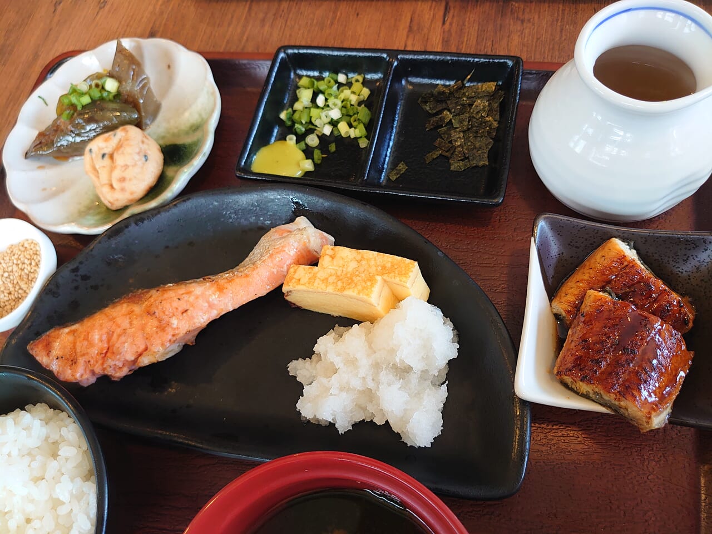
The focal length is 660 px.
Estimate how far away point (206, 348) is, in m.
0.31
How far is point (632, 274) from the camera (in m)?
0.27
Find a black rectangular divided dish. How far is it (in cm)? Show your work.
Position in the image: (390, 121)
Endpoints: (256, 110), (512, 134)
Apparent size = √((512 − 256)² + (134 − 110)²) = 257 px
Actual size ≈ 13.7 cm
Depth = focal length × actual size / apparent size = 660 × 13.7 / 257 = 35.2 cm
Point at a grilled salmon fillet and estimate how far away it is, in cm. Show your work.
Position in the image: (172, 311)
Endpoints: (48, 369), (330, 236)
Apparent size = √((330 − 48)² + (369 − 236)²) = 312 px
Actual size ≈ 14.0 cm
Depth = focal length × actual size / apparent size = 660 × 14.0 / 312 = 29.6 cm
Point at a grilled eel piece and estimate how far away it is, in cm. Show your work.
Position in the image: (623, 286)
Endpoints: (571, 275), (693, 307)
Apparent size = √((693 − 571)² + (307 − 275)²) = 126 px
Actual size ≈ 5.2 cm
Depth = focal length × actual size / apparent size = 660 × 5.2 / 126 = 27.2 cm
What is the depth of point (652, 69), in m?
0.28
